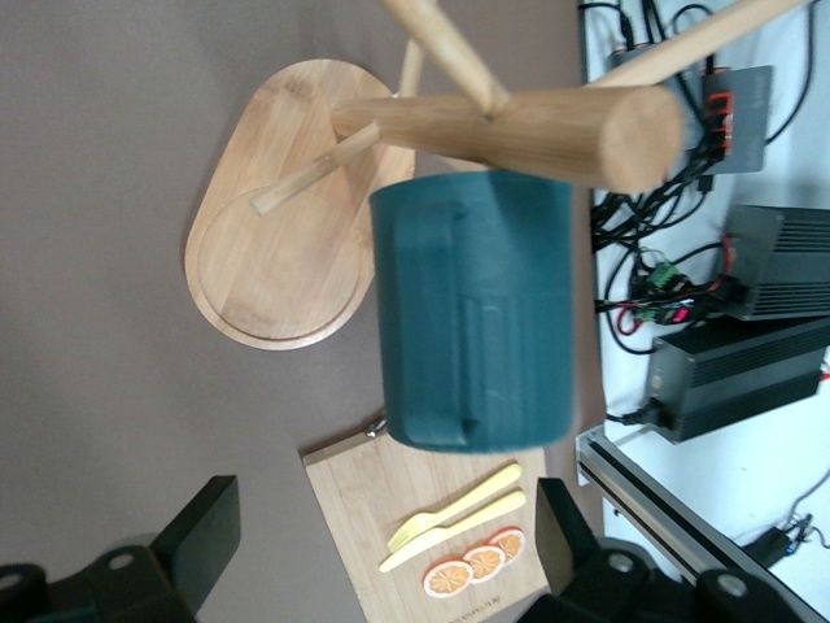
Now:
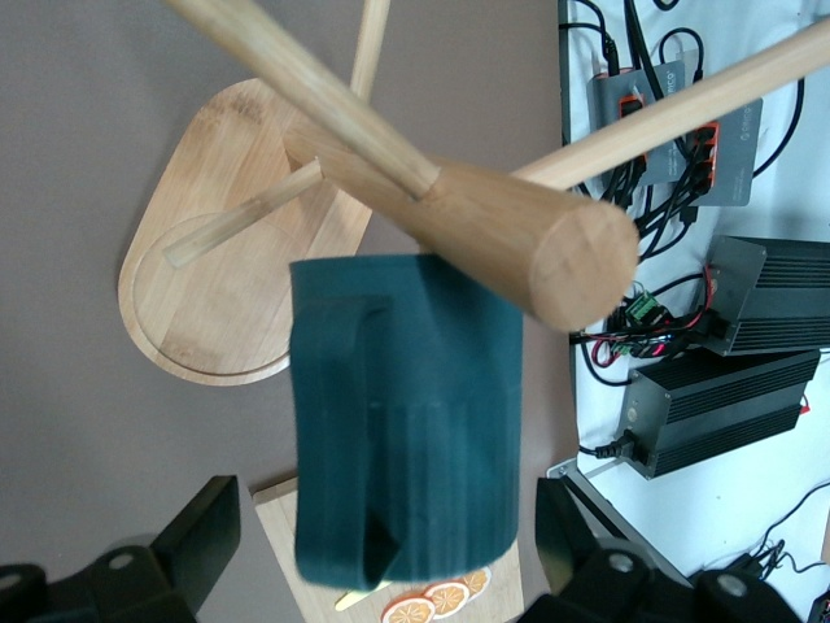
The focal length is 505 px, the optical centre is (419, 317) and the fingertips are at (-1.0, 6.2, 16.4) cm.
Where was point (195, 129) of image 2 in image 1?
[253, 108]
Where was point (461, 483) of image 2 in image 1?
[526, 368]
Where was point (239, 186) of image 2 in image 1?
[291, 161]
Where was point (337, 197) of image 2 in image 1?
[379, 171]
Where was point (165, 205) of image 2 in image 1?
[226, 179]
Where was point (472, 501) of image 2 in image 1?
[537, 384]
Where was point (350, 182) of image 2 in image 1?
[414, 130]
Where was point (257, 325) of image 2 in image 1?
[307, 292]
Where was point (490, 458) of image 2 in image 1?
[549, 349]
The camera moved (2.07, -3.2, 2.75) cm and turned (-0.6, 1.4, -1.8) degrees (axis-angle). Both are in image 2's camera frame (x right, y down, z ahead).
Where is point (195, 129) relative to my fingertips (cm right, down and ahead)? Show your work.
In image 1: (253, 108)
Lens distortion: small
With the camera's turn undone = (253, 108) rotated by (0.6, -1.4, 1.8) degrees = (245, 95)
Disparity in x = 245 - 195 = 50 px
Pixels from centre = 245 - 419 = -174 px
Depth = (focal length * move right - pixels from centre * move ahead) / disparity = (505 * 2.07 - (-174) * 2.75) / 50 = (1045.35 - (-478.5)) / 50 = 1523.85 / 50 = 30.5 cm
Right of the camera: about -13.7 cm
Down from the camera: about -11.5 cm
From the fingertips = (right, down, depth) - fingertips = (-13.7, -11.5, 30.5) - (-1.0, 6.2, 16.4) = (-12.7, -17.7, 14.1) cm
Between the fingers? no
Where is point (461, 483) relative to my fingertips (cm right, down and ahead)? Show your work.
In image 1: (526, 368)
Lens distortion: small
With the camera's turn undone = (526, 368) rotated by (0.6, -1.4, 1.8) degrees = (512, 366)
Disparity in y = 366 - 483 = -117 px
Pixels from centre = 366 - 317 = 49 px
Depth = (focal length * move down - pixels from centre * move ahead) / disparity = (505 * (-3.2) - 49 * 2.75) / (-117) = (-1616 - 134.75) / (-117) = -1750.75 / (-117) = 15.0 cm
Right of the camera = (x - centre x) * depth / focal length = (461 - 419) * 15.0 / 505 = 1.2 cm
Down from the camera = (y - centre y) * depth / focal length = (483 - 317) * 15.0 / 505 = 4.9 cm
From the fingertips = (right, down, depth) - fingertips = (1.2, 4.9, 15.0) - (-1.0, 6.2, 16.4) = (2.2, -1.3, -1.4) cm
Between the fingers? maybe
